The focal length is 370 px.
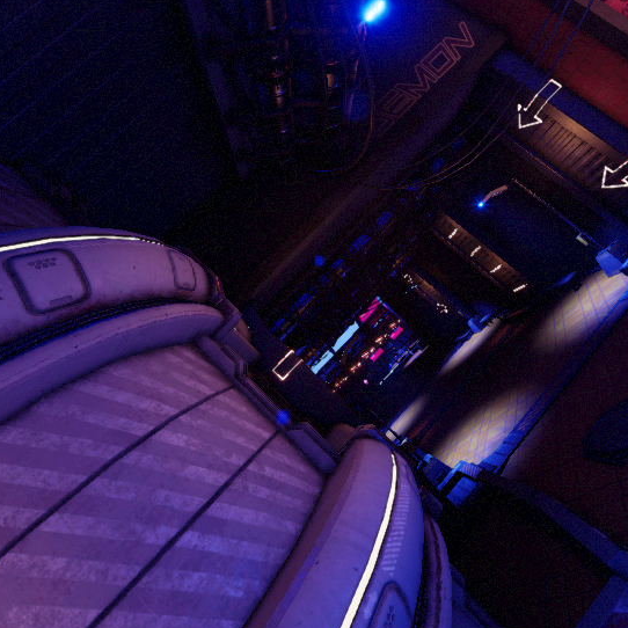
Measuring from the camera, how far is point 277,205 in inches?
488

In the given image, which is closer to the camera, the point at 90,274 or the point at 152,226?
the point at 90,274

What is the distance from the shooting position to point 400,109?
1325cm

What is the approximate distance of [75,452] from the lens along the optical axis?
3.61 m

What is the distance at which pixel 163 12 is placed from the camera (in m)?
7.24

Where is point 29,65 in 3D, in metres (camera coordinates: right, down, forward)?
(-4.67, -4.06, 6.10)

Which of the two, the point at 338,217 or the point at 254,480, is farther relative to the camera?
the point at 338,217

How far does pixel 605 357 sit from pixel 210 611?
13026 mm

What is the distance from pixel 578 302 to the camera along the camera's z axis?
55.1 feet

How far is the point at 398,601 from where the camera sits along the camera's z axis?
3217mm

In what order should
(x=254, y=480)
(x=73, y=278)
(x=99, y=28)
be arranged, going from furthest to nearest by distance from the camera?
1. (x=99, y=28)
2. (x=254, y=480)
3. (x=73, y=278)

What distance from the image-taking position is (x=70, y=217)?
256 inches

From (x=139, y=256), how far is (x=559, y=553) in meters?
9.44

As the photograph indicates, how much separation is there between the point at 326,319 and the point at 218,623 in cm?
1371

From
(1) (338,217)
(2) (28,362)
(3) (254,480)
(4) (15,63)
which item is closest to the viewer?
(2) (28,362)

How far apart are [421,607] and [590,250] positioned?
63.7 ft

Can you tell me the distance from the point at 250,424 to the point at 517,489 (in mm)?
6871

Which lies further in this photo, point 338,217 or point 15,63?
point 338,217

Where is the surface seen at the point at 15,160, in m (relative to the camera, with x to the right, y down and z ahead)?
(-5.59, -2.86, 6.89)

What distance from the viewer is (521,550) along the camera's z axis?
8.21 meters

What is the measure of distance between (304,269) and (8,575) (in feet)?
40.4

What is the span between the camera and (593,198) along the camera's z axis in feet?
49.7

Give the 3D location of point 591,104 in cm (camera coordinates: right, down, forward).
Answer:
(973, -732, 1363)
